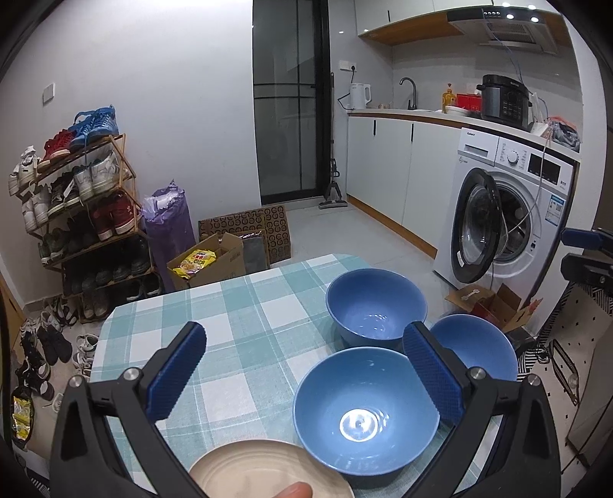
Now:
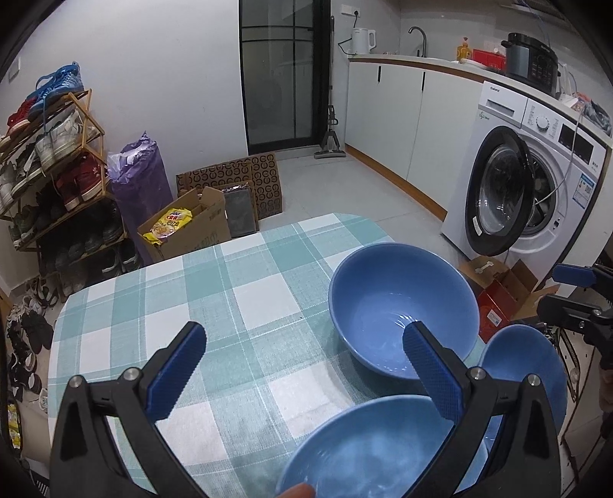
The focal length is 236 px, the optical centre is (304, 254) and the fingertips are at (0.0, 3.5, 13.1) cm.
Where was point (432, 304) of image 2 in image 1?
[405, 315]
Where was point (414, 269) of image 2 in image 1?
[386, 285]
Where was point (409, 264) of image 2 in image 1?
[382, 283]
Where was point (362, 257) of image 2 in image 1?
[347, 277]
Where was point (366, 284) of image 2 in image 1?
[354, 297]
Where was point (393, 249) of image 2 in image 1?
[369, 272]
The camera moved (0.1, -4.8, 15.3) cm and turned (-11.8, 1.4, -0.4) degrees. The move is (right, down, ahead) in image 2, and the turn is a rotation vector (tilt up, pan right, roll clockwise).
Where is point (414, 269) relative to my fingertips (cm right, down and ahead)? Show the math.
Match in image 1: (386, 285)
Lens distortion: too large to triangulate
Depth by eye ≈ 27.8 cm
Right of the camera ≈ 14.1 cm
Down from the camera ≈ 1.9 cm
Offset = (right, down, depth) - fingertips = (14.1, 1.9, 27.8) - (0.0, 3.5, 13.1) = (14.1, -1.6, 14.7) cm
Between the fingers? no
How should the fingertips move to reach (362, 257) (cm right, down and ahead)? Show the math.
Match in image 1: (347, 277)
Lens distortion: small
Without the rotation = (347, 277) rotated by (11.8, -1.4, 0.4) degrees = (341, 229)
Parallax in y = 229 - 257 = -28 px
Pixels from centre = 229 - 254 = -25 px
Depth = (focal length · move down - pixels from centre · move ahead) / parallax = (236 · (-4.8) - (-25) · 15.3) / (-28) = (-1132.8 - (-382.5)) / (-28) = -750.3 / (-28) = 26.8 cm
Right of the camera = (x - centre x) · depth / focal length = (362 - 304) · 26.8 / 236 = 6.6 cm
Down from the camera = (y - centre y) · depth / focal length = (257 - 254) · 26.8 / 236 = 0.3 cm
Offset = (right, down, depth) - fingertips = (6.6, 0.3, 26.8) - (0.0, 3.5, 13.1) = (6.6, -3.2, 13.7) cm
Between the fingers? no
